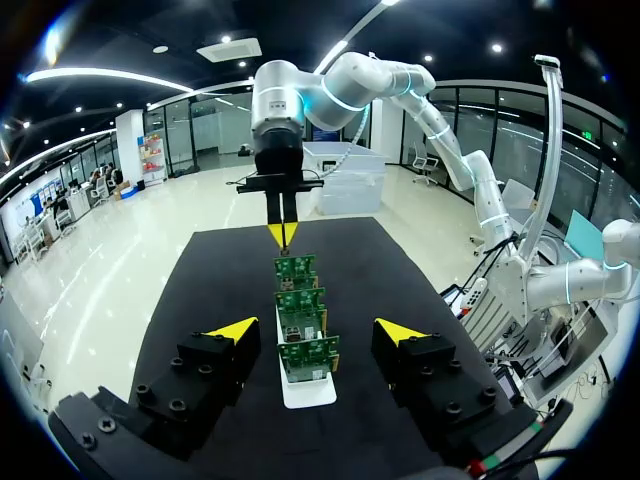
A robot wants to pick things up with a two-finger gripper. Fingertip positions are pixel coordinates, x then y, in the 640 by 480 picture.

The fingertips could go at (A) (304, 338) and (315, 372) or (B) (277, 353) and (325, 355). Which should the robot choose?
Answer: A

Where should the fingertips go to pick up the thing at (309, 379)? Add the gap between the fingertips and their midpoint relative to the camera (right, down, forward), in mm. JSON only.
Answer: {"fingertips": [[274, 357], [341, 349]], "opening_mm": 77, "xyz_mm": [-16, 125, 214]}

